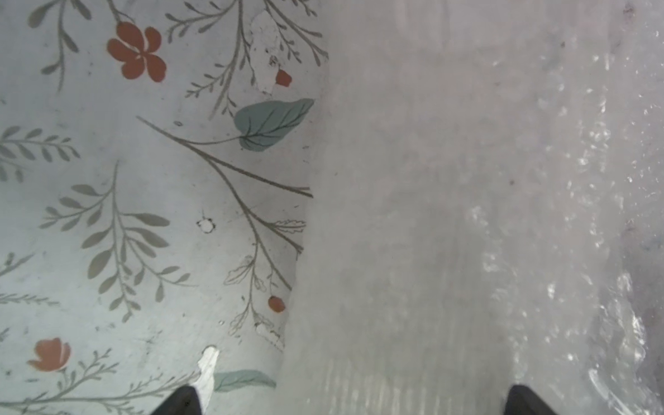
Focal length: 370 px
### What depth would a depth sensor at the camera report for the spot at pixel (153, 299)?
Options: 6 inches | 4 inches
6 inches

### What depth would a depth sensor at the camera report for the spot at pixel (196, 164)?
Options: 8 inches | 4 inches | 6 inches
6 inches

### What depth would a depth sensor at the camera report for the spot at pixel (344, 97)?
Options: 6 inches | 13 inches
6 inches

### What depth would a depth sensor at the camera report for the spot at pixel (330, 96)?
Options: 4 inches | 6 inches
6 inches

### What depth would a depth sensor at the camera report for the spot at pixel (294, 182)?
Options: 6 inches | 1 inch | 2 inches | 4 inches
6 inches

### What depth would a depth sensor at the camera report for the spot at pixel (662, 30)?
Options: 19 inches | 8 inches | 12 inches | 29 inches
8 inches

### If I'm looking through this camera, how far away is the spot at pixel (510, 411)? Roughly is fine.
4 inches

